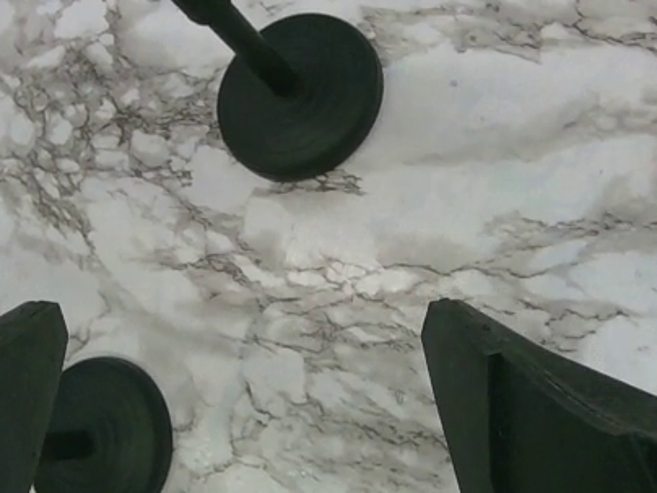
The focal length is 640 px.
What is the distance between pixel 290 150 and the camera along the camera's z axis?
390mm

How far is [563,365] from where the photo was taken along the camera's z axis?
0.340 feet

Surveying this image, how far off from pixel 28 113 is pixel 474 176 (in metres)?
0.362

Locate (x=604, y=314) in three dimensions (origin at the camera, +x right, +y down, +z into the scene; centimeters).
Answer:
(13.4, 3.3, 32.5)

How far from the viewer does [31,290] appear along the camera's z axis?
460mm

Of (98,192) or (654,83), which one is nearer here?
(654,83)

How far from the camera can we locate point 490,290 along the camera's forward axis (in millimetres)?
346

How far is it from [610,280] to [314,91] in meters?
0.195

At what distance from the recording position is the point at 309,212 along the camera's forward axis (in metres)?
0.392

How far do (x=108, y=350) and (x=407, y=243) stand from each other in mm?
215

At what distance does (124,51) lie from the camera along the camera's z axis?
0.476 metres

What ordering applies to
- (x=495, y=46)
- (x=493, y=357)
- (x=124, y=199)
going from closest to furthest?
(x=493, y=357)
(x=495, y=46)
(x=124, y=199)

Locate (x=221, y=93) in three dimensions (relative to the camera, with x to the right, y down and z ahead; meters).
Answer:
(-0.071, -0.101, 0.417)

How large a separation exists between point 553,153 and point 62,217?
340 mm

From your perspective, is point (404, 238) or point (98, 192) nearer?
point (404, 238)

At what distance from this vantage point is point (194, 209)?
0.423 meters

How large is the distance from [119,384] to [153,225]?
109 millimetres

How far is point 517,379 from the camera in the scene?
99 millimetres

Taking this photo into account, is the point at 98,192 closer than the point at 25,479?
No

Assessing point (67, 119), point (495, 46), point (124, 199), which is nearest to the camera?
point (495, 46)

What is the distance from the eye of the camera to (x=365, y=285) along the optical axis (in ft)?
1.216

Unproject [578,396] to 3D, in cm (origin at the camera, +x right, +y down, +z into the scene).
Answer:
(3.4, 2.0, 9.1)

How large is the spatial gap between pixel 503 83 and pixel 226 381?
23.8 cm
